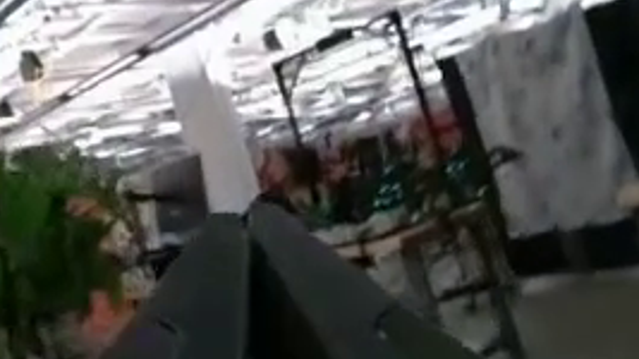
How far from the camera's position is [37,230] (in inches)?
22.90

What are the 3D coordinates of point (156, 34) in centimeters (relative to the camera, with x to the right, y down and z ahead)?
(-109.5, -97.5, 509.8)

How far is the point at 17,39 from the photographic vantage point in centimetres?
479.0

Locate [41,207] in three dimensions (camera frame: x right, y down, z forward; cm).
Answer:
(-22.0, 2.3, 59.1)

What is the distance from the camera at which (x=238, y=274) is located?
85 mm

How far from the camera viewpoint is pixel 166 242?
4498mm

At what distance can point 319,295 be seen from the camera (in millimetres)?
80

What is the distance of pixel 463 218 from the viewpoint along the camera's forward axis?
380.6 cm

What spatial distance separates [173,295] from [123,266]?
1.931 feet

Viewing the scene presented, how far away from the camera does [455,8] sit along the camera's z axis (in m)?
5.289

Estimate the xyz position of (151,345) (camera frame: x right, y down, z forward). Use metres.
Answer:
(-0.015, 0.015, 0.067)

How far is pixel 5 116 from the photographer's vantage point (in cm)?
489.7

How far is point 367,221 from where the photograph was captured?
3.795 m
